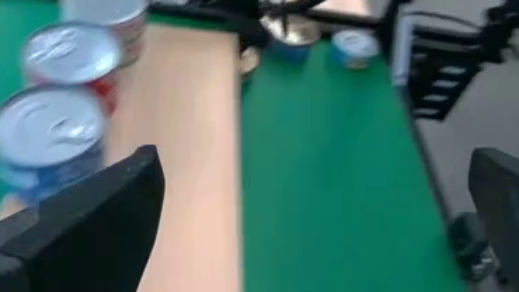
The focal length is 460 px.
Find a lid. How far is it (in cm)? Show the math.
Position in the image: (70, 52)
Edge pixels: (23, 52), (119, 52)
Size in the image = 119 - 23 = 96 px
Physical size ≈ 8.3 cm
Distance from the camera = focal length * physical size / size in the image = 460 * 8.3 / 96 = 39.8 cm
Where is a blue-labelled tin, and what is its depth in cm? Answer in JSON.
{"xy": [48, 122], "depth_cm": 35.7}
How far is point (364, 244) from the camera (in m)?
0.580
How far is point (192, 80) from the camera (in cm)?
51.6
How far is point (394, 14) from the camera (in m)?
0.851
